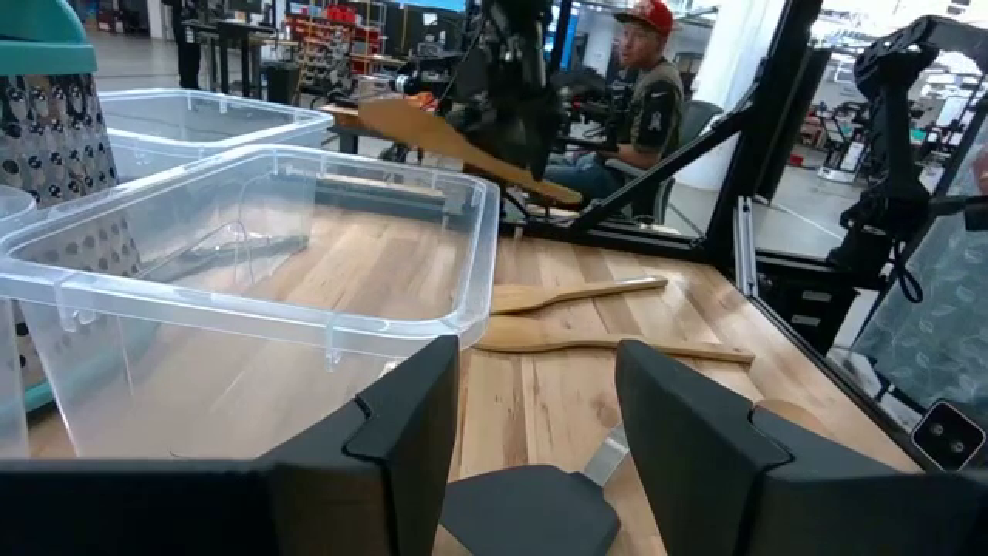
the wooden spatula at pixel (516, 334) forward offset from the fingertips along the gripper's pointing direction:
35.9cm.
